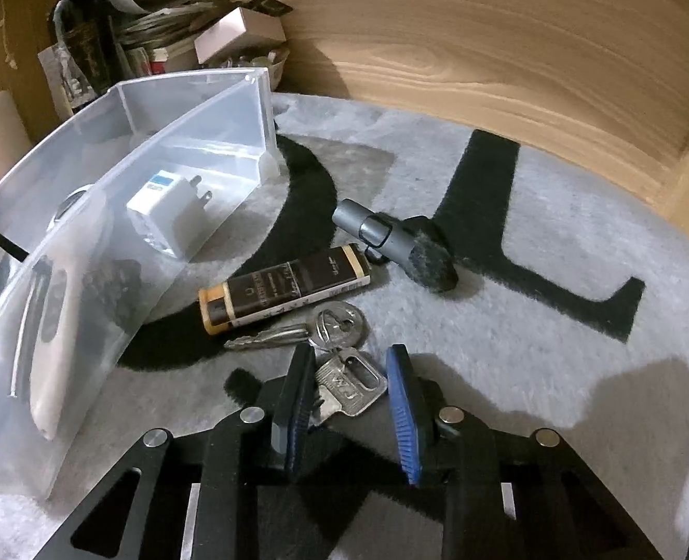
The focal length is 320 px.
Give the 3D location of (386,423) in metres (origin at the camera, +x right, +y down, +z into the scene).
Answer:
(0.016, 0.054, 0.112)

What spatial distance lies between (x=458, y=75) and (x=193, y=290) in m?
0.290

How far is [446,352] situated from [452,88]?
10.29 inches

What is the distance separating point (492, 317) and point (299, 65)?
33.6 centimetres

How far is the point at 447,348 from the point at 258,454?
91 mm

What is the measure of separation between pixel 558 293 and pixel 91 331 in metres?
0.229

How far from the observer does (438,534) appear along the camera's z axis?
8.3 cm

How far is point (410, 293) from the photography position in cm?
14.8

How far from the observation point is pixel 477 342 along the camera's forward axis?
13.1 centimetres

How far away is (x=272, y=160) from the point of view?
7.94 inches

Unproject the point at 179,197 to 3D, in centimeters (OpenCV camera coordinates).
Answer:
(-8.3, -4.1, 14.2)

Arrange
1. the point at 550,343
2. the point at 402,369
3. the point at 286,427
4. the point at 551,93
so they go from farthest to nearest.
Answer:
1. the point at 551,93
2. the point at 550,343
3. the point at 402,369
4. the point at 286,427

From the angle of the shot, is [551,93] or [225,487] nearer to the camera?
[225,487]

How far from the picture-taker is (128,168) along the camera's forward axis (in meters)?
0.100

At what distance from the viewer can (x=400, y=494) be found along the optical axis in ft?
0.311

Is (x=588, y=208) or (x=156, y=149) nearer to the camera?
(x=156, y=149)

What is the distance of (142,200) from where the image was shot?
0.117 metres

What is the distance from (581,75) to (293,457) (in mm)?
335

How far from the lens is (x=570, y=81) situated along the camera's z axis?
0.629 feet

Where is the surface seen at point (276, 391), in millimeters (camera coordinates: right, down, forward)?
(-21, 34, 93)

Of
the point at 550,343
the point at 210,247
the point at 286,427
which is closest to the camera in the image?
the point at 286,427

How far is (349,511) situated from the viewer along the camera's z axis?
0.092 m

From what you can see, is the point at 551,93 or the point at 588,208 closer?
the point at 588,208
